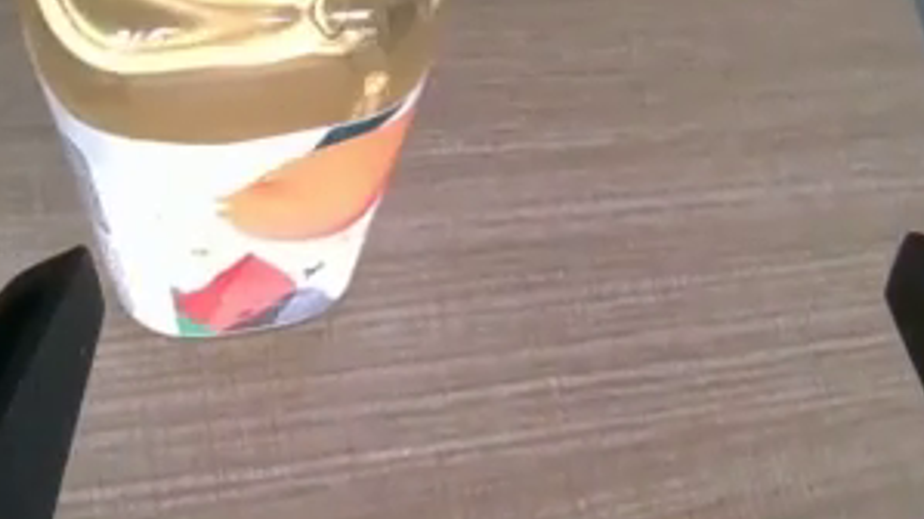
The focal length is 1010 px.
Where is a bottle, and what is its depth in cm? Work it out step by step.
Location: (224, 54)
Opposite edges: (32, 55), (431, 55)
Span in the image = 431 − 32 = 399 px
True span ≈ 5.3 cm
Distance from the camera = focal length × true span ÷ span in the image = 1010 × 5.3 ÷ 399 = 13.4 cm
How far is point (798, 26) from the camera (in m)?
0.325
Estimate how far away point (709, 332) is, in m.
0.289
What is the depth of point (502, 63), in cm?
30.0
